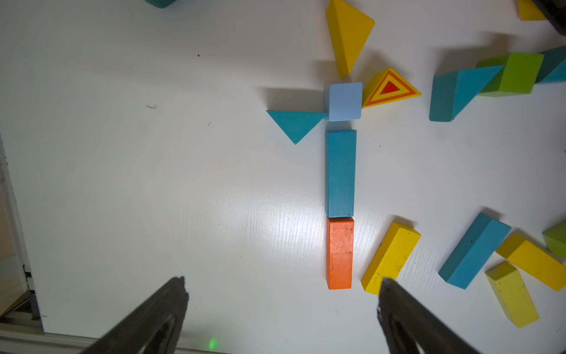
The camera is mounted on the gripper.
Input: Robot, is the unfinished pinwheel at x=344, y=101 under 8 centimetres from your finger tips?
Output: no
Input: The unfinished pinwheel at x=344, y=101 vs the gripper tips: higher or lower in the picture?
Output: higher
